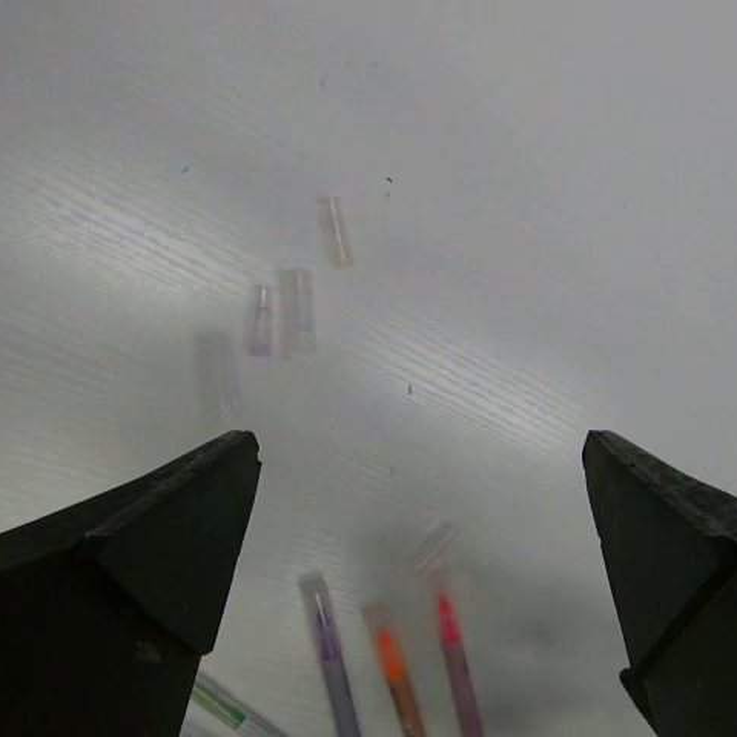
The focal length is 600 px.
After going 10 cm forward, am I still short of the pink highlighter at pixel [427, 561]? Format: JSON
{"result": false}

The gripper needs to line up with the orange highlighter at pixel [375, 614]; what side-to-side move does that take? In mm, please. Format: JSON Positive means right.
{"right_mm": -30}

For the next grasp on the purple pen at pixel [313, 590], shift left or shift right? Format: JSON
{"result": "left"}

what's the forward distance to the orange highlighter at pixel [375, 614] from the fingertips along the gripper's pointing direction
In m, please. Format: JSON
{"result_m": 0.021}

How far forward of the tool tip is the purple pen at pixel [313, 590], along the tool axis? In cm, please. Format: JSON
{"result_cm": 2.6}

